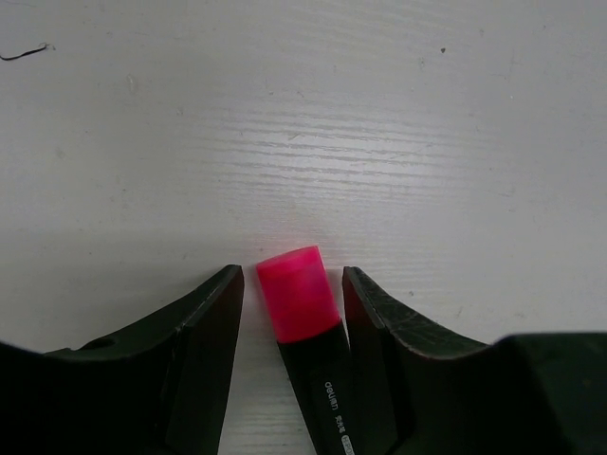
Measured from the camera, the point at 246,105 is 15.2 centimetres away.
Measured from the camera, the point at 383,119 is 16.2 centimetres away.
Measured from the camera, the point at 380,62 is 16.1 centimetres away.
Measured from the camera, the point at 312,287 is 14.5 centimetres away.
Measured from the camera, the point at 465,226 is 17.0 centimetres away.
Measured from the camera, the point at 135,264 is 14.7 centimetres away.
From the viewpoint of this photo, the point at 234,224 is 15.3 centimetres away.
